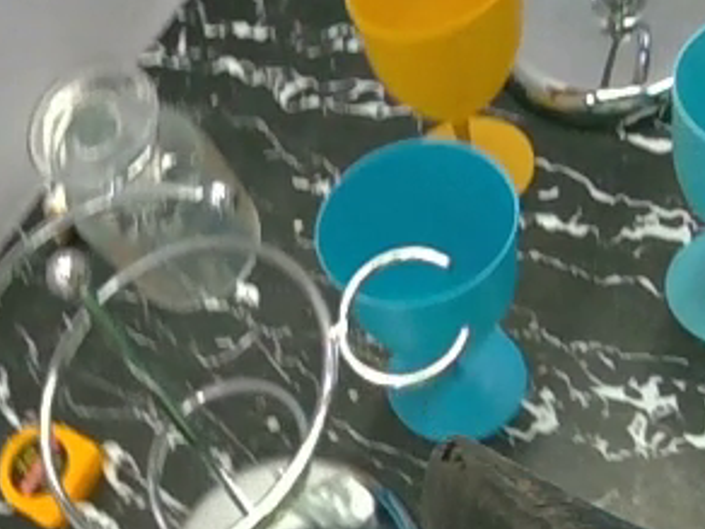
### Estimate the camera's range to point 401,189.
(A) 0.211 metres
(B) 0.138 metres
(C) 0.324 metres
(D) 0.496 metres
D

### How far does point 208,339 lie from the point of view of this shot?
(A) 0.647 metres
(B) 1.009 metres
A

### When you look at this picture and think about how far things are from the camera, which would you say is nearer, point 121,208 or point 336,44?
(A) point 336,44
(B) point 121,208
B

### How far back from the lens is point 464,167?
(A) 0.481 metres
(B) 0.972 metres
A

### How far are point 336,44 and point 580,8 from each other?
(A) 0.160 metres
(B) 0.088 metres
A

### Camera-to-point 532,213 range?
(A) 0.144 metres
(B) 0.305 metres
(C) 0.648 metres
C

